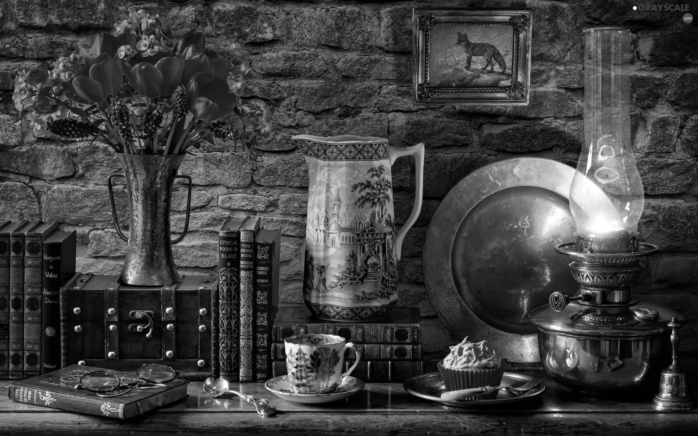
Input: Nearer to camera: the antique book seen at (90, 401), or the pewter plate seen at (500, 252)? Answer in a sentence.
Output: Of the pewter plate seen at (500, 252) and the antique book seen at (90, 401), the one nearer the lens is the antique book.
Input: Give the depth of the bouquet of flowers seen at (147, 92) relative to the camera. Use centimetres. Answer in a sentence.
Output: The camera is separated from the bouquet of flowers seen at (147, 92) by 136.5cm.
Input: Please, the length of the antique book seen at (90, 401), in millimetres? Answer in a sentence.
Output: End to end, the antique book seen at (90, 401) spans about 217mm.
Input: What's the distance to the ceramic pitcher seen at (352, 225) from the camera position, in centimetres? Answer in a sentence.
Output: Measured from the camera, the ceramic pitcher seen at (352, 225) is 143.7cm away.
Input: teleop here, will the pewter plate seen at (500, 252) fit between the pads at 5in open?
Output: No
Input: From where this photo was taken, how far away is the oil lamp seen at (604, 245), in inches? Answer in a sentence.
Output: The depth of the oil lamp seen at (604, 245) is 54.6in.
